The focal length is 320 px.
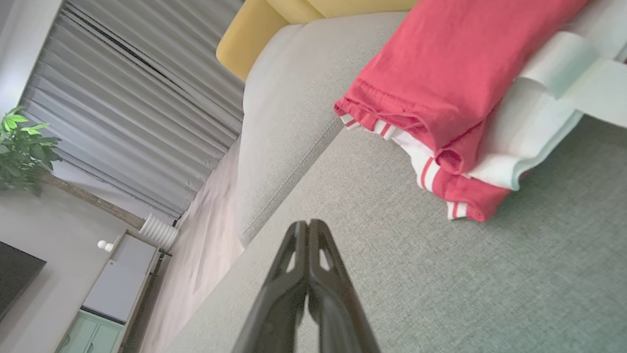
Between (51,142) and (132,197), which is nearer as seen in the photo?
(51,142)

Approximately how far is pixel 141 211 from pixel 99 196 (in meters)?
0.487

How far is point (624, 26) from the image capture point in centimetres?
13.7

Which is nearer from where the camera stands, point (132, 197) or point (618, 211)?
point (618, 211)

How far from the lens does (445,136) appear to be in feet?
0.515

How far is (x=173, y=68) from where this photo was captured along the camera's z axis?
11.156 feet

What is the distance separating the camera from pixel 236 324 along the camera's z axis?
30.3cm

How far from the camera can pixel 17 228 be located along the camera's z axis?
8.202 feet

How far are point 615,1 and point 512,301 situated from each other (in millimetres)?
138

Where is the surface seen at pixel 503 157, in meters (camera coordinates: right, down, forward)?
(0.086, -0.008, 0.148)

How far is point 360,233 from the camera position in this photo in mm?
236

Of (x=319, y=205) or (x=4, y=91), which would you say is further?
(x=4, y=91)

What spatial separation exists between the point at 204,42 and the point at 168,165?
1.434 m

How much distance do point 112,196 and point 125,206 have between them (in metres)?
0.192

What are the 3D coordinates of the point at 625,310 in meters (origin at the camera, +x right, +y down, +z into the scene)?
(0.109, 0.046, 0.105)

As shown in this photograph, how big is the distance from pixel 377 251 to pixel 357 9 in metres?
0.880

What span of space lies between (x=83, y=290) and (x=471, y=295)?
3.152m

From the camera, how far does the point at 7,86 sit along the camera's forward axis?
3.046 meters

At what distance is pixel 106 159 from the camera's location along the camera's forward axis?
361.9cm

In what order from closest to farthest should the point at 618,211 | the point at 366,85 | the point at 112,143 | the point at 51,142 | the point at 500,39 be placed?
the point at 618,211
the point at 500,39
the point at 366,85
the point at 51,142
the point at 112,143

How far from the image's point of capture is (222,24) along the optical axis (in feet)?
10.897

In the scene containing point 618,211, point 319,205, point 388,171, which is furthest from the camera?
point 319,205

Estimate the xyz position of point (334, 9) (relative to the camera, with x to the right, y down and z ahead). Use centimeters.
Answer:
(7.1, -57.9, 116.3)
